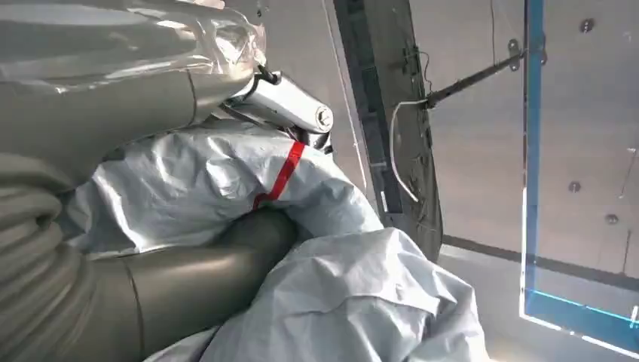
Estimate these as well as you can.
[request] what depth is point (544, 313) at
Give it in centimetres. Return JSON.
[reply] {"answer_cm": 135.8}
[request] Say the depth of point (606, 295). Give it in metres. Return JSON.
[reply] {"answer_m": 1.422}
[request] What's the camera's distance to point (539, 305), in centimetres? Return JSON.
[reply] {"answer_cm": 138.3}
